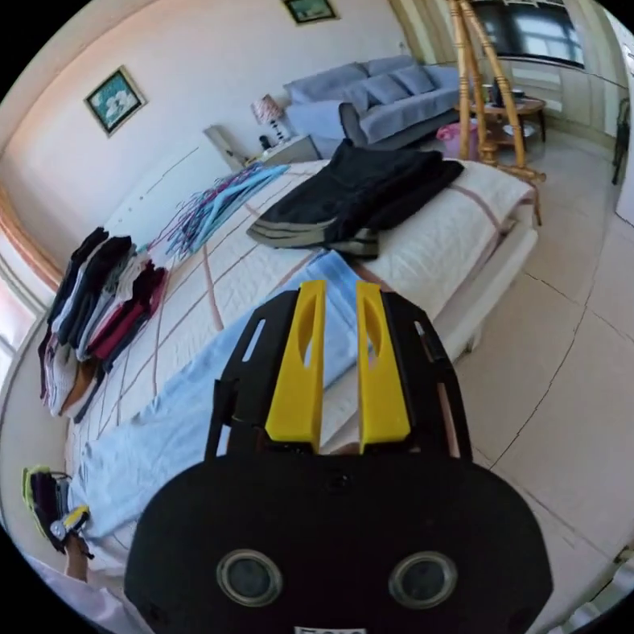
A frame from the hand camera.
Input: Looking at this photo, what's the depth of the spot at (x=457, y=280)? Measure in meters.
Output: Maybe 0.21 m.
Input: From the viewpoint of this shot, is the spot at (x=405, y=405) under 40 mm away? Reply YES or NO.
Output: NO
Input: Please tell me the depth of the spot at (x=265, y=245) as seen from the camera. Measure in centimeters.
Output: I'd say 42 cm.
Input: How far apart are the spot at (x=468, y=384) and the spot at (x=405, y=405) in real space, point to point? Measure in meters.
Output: Best guess: 0.79 m.
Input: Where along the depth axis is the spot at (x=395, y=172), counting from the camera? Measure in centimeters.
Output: 24 cm from the camera.
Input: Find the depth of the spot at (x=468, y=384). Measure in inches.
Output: I'd say 25 in.
